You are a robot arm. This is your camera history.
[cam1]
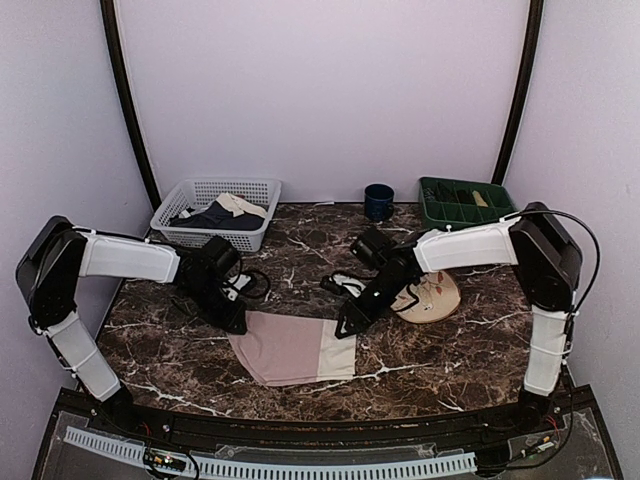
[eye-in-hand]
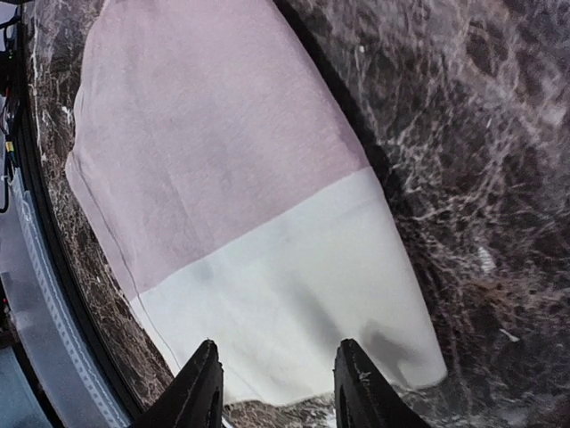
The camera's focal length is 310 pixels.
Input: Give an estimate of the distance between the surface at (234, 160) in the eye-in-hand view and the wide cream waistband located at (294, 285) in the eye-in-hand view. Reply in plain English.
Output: The surface at (234, 160) in the eye-in-hand view and the wide cream waistband located at (294, 285) in the eye-in-hand view are 0.052 m apart.
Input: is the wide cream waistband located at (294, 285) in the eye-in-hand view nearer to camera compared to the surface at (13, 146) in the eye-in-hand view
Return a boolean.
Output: true
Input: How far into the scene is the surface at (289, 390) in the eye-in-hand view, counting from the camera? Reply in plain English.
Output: The surface at (289, 390) in the eye-in-hand view sits 0.121 m from the camera.
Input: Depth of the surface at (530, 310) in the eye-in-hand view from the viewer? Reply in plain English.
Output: The distance from the camera to the surface at (530, 310) in the eye-in-hand view is 0.072 m.
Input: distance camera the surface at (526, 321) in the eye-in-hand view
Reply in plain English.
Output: The estimated depth of the surface at (526, 321) in the eye-in-hand view from the camera is 0.073 m.
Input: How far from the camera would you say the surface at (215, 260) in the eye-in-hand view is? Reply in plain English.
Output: The image puts the surface at (215, 260) in the eye-in-hand view at a depth of 0.128 m.
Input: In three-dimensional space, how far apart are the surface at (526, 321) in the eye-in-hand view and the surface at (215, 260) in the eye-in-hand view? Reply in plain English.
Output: As the crow flies, the surface at (526, 321) in the eye-in-hand view to the surface at (215, 260) in the eye-in-hand view is 0.123 m.
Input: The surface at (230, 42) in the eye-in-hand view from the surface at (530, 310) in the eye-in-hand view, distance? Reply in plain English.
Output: The Euclidean distance from the surface at (230, 42) in the eye-in-hand view to the surface at (530, 310) in the eye-in-hand view measures 0.146 m.
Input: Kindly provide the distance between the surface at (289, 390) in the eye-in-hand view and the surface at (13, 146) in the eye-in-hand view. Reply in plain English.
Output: The direct distance between the surface at (289, 390) in the eye-in-hand view and the surface at (13, 146) in the eye-in-hand view works out to 0.443 m.
